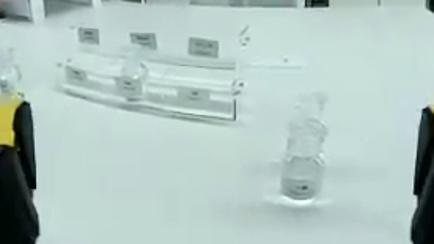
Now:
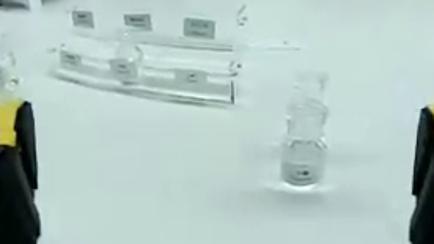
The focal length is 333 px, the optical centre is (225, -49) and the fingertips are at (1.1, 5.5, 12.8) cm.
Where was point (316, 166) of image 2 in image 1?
[315, 180]
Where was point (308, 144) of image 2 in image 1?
[307, 160]
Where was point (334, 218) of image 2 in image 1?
[331, 230]
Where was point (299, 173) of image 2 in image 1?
[298, 188]
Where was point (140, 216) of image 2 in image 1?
[144, 226]
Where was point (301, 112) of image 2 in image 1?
[301, 131]
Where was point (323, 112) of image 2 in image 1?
[322, 131]
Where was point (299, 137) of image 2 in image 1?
[299, 154]
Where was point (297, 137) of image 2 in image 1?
[297, 154]
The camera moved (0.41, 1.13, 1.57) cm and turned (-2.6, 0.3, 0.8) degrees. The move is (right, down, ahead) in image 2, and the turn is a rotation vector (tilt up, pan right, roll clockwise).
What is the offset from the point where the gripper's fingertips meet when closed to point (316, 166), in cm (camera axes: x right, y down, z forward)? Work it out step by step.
Match in image 1: (315, 180)
Lens distortion: too large to triangulate
Depth ≈ 24.6 cm
Right of the camera ≈ 8.2 cm
Down from the camera ≈ 19.3 cm
Offset = (right, down, depth) - fingertips = (8.2, 19.3, 24.6) - (1.1, 5.5, 12.8) = (7.1, 13.8, 11.8) cm
Would closing now pinch that exact spot? no
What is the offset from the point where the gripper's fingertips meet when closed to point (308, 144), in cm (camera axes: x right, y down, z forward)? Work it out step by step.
Match in image 1: (307, 160)
Lens distortion: too large to triangulate
Depth ≈ 25.2 cm
Right of the camera ≈ 7.4 cm
Down from the camera ≈ 17.0 cm
Offset = (right, down, depth) - fingertips = (7.4, 17.0, 25.2) - (1.1, 5.5, 12.8) = (6.3, 11.5, 12.4) cm
Would closing now pinch that exact spot? no
